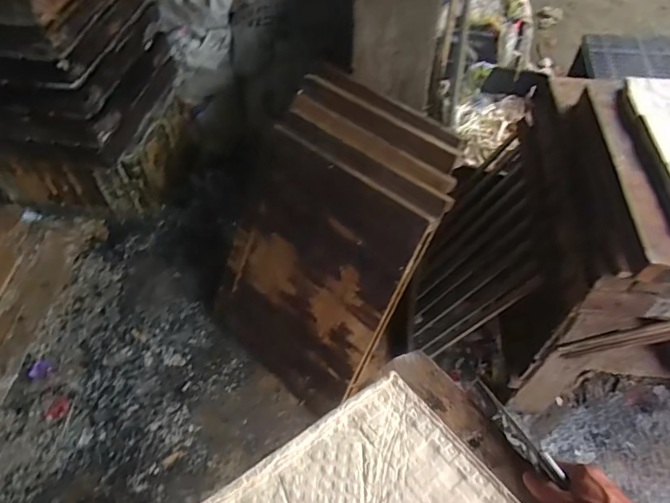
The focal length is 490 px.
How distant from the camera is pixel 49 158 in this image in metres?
1.588

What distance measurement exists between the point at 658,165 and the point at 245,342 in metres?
1.089

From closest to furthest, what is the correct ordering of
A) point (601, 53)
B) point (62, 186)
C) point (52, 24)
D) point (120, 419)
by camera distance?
point (52, 24) < point (120, 419) < point (62, 186) < point (601, 53)

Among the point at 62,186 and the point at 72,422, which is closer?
the point at 72,422

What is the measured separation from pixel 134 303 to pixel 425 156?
3.414 ft

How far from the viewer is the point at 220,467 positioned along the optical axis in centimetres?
124.5

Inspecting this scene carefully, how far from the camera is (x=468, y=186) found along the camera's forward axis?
147.5 centimetres

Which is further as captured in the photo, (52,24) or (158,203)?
(158,203)

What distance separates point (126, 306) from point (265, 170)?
70.1 centimetres

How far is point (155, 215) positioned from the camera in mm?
1761

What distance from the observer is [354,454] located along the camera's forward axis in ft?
1.759

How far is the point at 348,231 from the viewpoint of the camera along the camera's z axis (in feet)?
3.755

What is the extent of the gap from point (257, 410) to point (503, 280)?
2.433 feet

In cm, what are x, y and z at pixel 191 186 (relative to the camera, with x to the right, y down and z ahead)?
(-57.3, -25.9, 195.8)

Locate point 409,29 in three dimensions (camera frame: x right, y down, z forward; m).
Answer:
(0.185, -0.553, 1.217)

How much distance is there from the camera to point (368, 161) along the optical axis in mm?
1132

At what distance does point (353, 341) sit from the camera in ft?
3.908

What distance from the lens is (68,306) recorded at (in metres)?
1.586

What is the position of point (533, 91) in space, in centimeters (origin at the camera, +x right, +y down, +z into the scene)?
(77.8, -62.7, 191.6)

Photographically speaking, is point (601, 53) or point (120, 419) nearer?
point (120, 419)

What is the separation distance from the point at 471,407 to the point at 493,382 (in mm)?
876

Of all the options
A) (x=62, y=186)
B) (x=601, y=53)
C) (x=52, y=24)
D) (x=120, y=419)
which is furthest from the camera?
(x=601, y=53)

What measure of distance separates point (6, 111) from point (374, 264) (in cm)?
115.2
